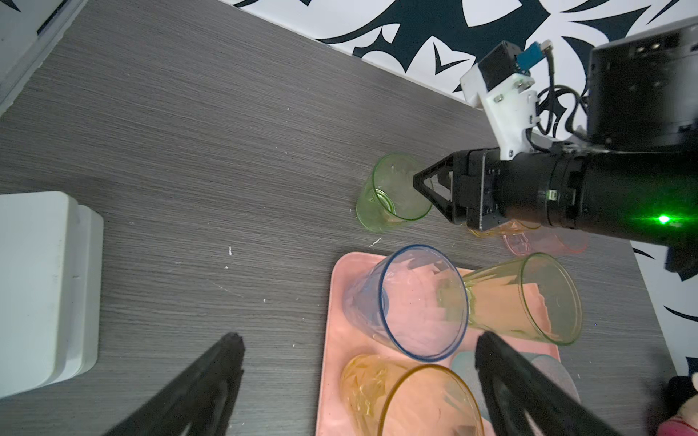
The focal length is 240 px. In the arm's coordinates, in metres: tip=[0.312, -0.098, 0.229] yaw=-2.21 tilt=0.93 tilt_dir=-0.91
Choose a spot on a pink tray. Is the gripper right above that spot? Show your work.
Pink tray: at (347, 342)
Going straight down, the gripper lands at: (291, 333)
Offset right in the picture ≈ 0.068 m
Offset up in the picture ≈ -0.011 m
Picture right, in the arm's axes = (cos(yaw), sin(yaw)) = (cos(-2.21), sin(-2.21)) = (-0.597, -0.803)
Picture up, in the arm's axes = (-sin(yaw), cos(yaw)) = (0.803, -0.597)
Move = offset right × picture right + offset up × picture up = 0.068 × (-0.597, -0.803) + (-0.011) × (0.803, -0.597) = (-0.049, -0.048) m
Target = tip + move = (0.312, -0.098) + (-0.049, -0.048) = (0.263, -0.146) m
Length of the move = √((-0.049)² + (-0.048)²) = 0.069 m
Lined up (within 0.02 m)? 0.069 ≥ 0.02, so no
